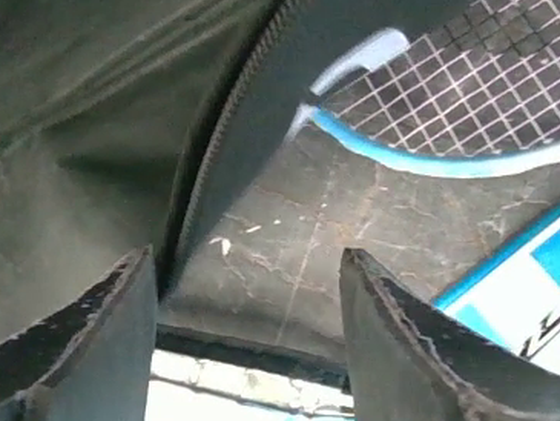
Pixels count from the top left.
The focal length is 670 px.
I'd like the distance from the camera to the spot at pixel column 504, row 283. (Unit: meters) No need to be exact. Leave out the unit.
0.25

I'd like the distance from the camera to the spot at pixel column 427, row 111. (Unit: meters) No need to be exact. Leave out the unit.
0.27

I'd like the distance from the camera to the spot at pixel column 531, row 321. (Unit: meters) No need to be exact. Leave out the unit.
0.24

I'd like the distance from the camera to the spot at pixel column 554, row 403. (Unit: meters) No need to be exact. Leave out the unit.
0.07

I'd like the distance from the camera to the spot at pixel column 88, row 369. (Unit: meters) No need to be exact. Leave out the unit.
0.08

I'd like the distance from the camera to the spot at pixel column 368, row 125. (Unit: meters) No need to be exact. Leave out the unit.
0.28

